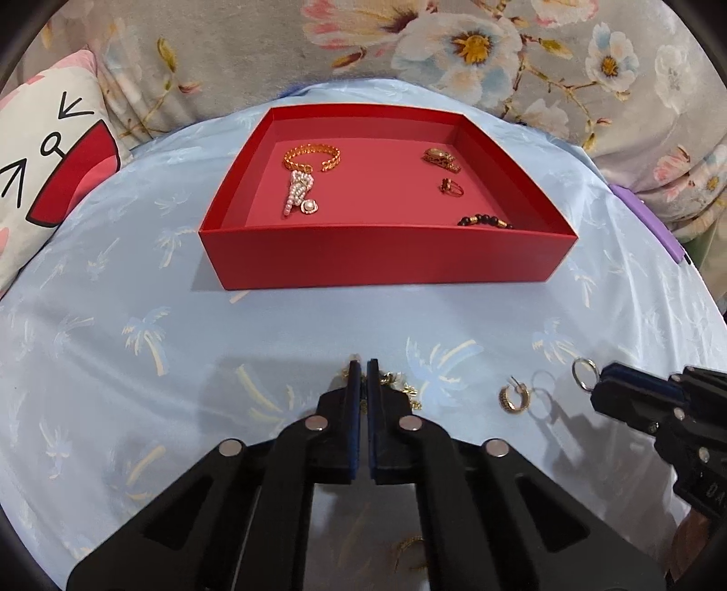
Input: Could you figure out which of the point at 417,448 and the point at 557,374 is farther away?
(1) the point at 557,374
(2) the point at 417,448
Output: 1
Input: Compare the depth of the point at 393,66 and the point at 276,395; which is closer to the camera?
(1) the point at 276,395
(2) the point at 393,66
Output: 1
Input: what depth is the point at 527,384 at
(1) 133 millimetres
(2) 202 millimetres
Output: 1
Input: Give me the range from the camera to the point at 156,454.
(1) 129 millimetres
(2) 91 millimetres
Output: 2
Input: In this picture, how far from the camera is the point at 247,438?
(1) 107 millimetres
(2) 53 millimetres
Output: 1
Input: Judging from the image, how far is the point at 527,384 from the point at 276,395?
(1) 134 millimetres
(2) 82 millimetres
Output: 1
